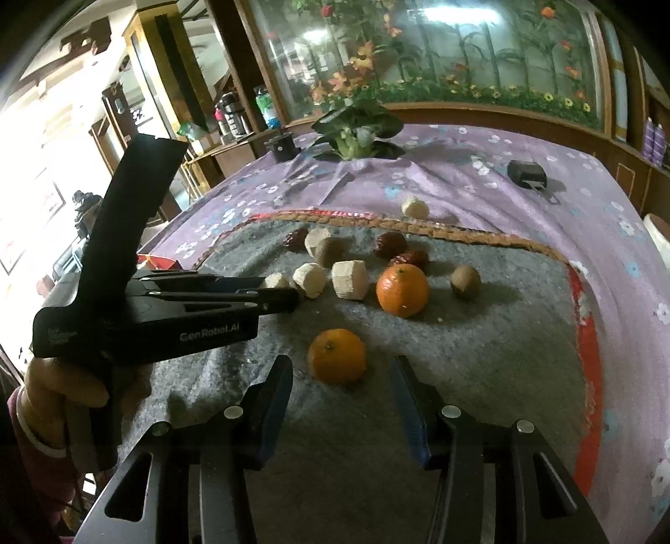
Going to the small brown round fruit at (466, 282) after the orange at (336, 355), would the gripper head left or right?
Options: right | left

right

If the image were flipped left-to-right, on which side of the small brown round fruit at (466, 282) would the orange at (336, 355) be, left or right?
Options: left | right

right

